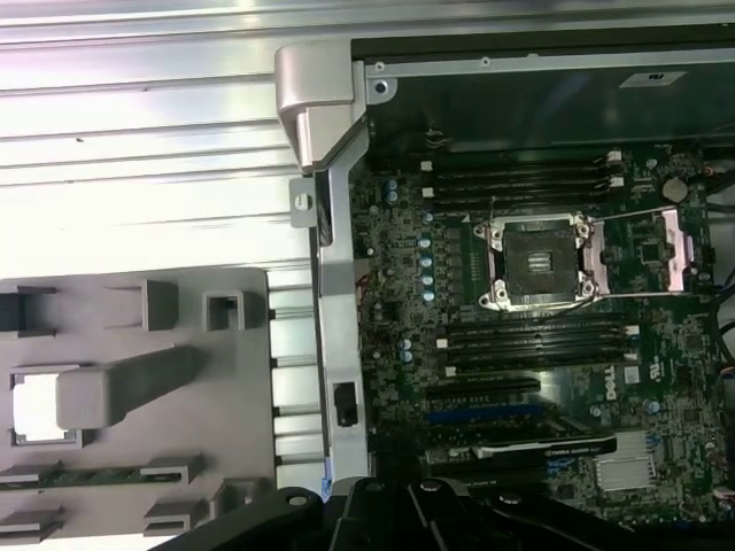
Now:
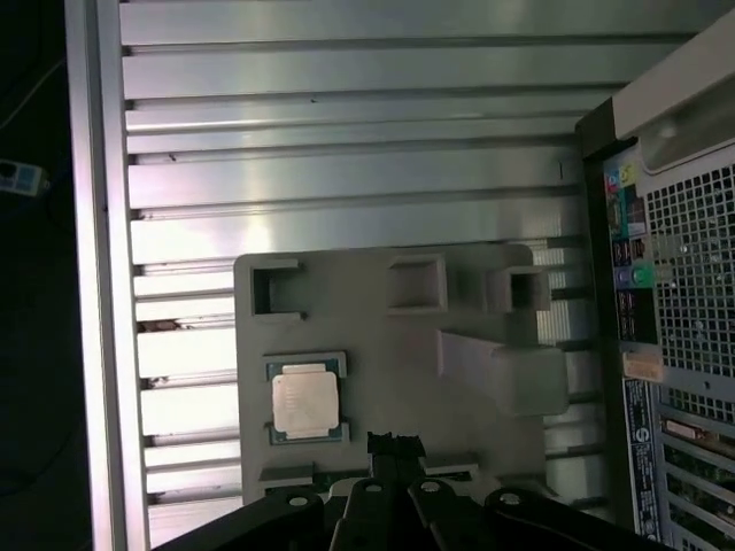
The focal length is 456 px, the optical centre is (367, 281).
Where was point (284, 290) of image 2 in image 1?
[36, 309]
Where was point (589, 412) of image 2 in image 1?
[317, 422]
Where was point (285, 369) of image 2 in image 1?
[26, 378]
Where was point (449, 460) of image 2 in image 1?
[170, 463]
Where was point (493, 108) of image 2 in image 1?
[236, 142]
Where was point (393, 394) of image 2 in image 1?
hidden
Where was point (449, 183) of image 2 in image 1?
[192, 212]
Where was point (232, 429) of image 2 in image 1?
out of view
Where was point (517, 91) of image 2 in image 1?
[262, 125]
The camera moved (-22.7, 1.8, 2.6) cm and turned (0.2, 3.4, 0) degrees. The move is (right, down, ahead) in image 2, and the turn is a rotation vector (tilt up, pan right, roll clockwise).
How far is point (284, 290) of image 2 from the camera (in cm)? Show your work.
In image 1: (36, 309)
Lens distortion: small
With the camera's turn undone = (36, 309) rotated by (-0.2, -3.4, 0) degrees = (-7, 312)
Shift in x = -7 - 284 = -291 px
Pixels from centre = -7 - 367 = -374 px
Depth = (focal length * move right - pixels from centre * move ahead) / shift = (456 * (-22.7) - (-374) * 2.6) / (-291) = (-10351.2 - (-972.4)) / (-291) = -9378.8 / (-291) = 32.2 cm
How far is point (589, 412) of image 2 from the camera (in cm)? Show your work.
In image 1: (317, 422)
Lens distortion: small
With the camera's turn undone = (317, 422) rotated by (-0.2, -3.4, 0) degrees = (289, 425)
Shift in x = 289 - 589 = -300 px
Pixels from centre = 289 - 367 = -78 px
Depth = (focal length * move right - pixels from centre * move ahead) / shift = (456 * (-22.7) - (-78) * 2.6) / (-300) = (-10351.2 - (-202.8)) / (-300) = -10148.4 / (-300) = 33.8 cm
